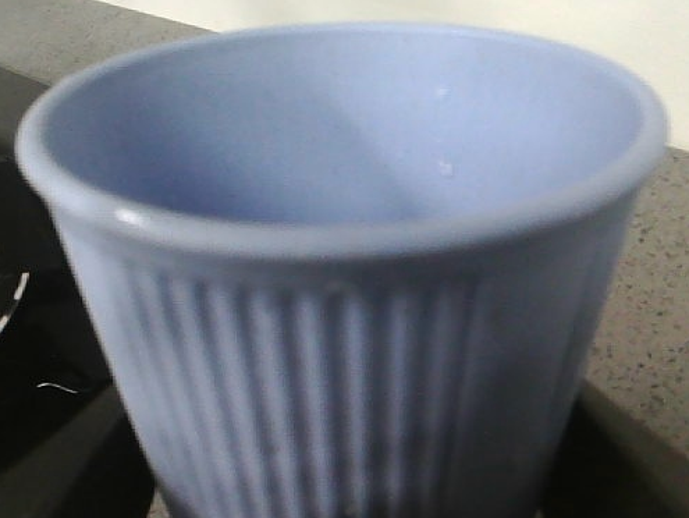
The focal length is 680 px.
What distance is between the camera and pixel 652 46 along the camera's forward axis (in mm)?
291

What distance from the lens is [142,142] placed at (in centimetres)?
10.8

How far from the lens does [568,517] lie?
0.07 metres

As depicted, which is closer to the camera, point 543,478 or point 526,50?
point 543,478

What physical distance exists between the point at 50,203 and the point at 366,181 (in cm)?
6.6

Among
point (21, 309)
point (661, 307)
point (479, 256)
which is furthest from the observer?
point (21, 309)

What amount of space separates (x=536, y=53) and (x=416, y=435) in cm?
6.3

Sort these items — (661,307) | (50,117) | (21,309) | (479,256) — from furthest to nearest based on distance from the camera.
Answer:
(21,309)
(661,307)
(50,117)
(479,256)

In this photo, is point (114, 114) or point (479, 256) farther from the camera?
point (114, 114)

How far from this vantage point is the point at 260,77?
0.12m

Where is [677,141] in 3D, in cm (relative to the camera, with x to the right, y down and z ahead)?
(15.4, -5.4, 31.3)

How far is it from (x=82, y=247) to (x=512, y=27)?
0.30m

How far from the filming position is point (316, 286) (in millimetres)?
61

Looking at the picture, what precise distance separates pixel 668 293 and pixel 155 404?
211mm

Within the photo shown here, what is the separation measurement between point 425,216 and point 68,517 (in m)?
0.07

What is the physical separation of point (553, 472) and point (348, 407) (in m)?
0.03

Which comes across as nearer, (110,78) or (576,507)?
(576,507)

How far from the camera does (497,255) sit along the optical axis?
0.06m

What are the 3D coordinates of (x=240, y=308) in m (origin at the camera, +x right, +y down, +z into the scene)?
(-0.010, 0.005, 0.063)

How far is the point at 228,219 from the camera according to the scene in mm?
119

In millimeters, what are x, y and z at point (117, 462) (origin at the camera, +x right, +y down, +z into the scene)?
(-28, 25, 86)

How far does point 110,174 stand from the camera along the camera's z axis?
10.1cm

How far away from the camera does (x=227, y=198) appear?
119mm
